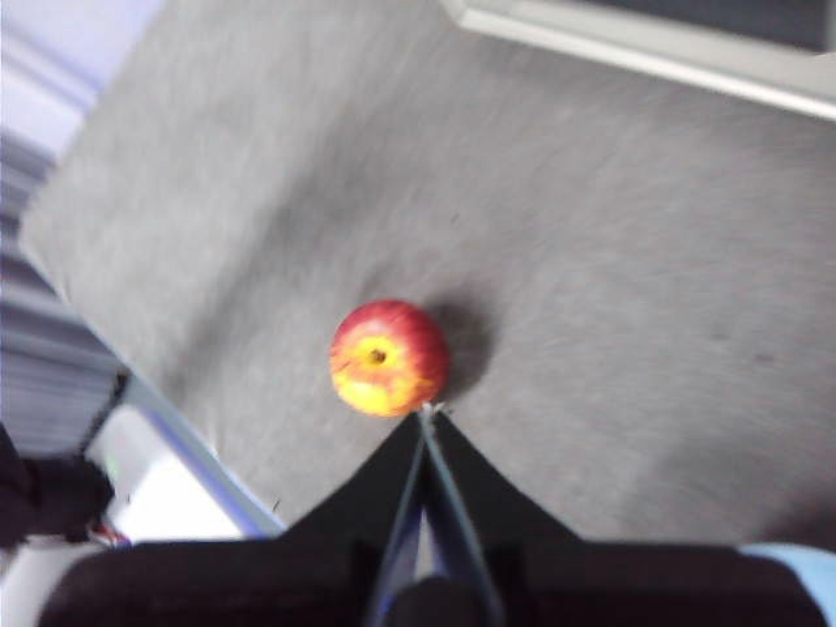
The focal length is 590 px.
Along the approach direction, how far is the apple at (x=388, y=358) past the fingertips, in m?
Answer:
The apple at (x=388, y=358) is 0.208 m ahead.
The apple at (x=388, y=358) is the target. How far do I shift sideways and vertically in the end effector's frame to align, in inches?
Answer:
It's 0.9 in left and 3.3 in down in the gripper's frame.
